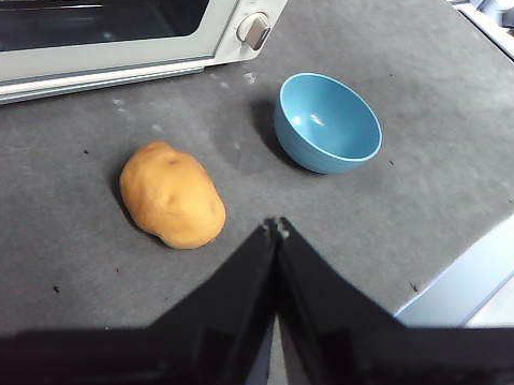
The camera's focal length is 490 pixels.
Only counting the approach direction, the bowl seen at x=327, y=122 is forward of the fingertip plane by 421 mm.
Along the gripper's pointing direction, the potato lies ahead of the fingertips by 215 mm.
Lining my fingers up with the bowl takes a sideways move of 59 mm to the right.
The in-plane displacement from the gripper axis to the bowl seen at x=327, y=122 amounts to 59 mm to the right and 109 mm down.
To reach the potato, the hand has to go left.
